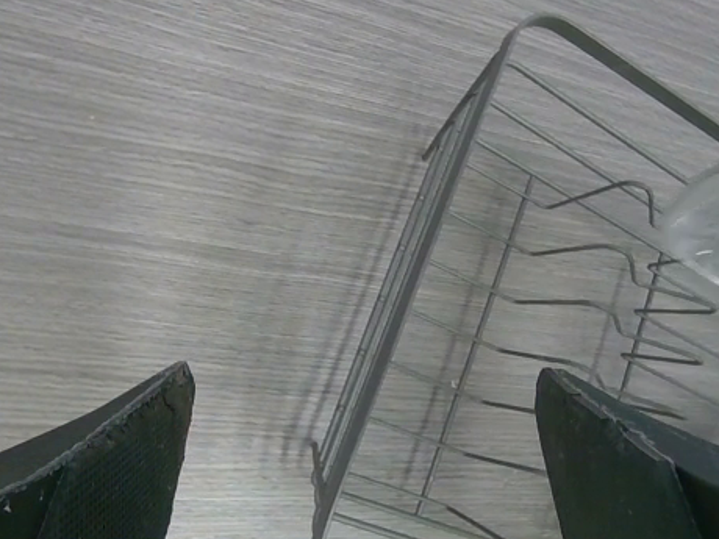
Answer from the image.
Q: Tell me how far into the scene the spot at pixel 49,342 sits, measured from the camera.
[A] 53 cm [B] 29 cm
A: B
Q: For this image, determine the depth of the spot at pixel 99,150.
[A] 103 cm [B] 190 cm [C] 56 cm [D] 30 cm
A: D
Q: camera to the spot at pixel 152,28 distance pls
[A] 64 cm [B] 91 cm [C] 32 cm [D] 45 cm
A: C
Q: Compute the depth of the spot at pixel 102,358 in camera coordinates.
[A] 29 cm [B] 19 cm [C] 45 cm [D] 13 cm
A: A
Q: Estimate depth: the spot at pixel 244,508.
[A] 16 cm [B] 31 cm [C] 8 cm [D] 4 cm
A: B
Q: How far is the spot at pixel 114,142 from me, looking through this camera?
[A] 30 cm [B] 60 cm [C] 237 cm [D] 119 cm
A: A
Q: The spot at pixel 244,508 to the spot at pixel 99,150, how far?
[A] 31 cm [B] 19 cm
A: B
